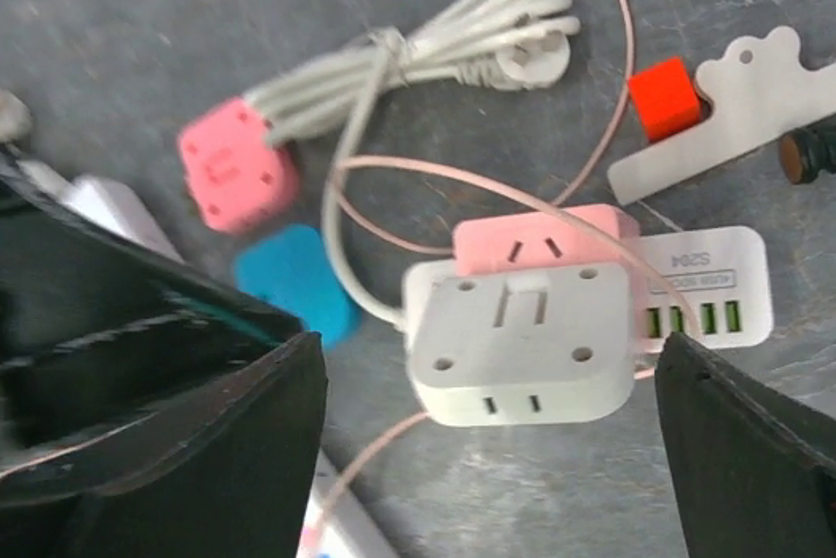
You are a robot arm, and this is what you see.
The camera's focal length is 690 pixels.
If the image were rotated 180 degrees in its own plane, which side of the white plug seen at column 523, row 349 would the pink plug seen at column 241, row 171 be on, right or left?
Right.
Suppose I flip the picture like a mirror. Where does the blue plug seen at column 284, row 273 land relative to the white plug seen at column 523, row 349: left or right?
Right.
